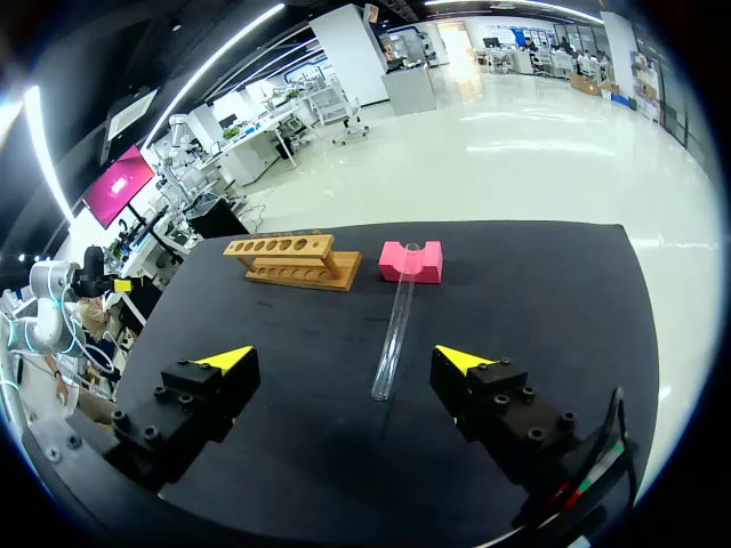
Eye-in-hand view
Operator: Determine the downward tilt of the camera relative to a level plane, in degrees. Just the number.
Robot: 48
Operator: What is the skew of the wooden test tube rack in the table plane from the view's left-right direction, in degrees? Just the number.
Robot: 14
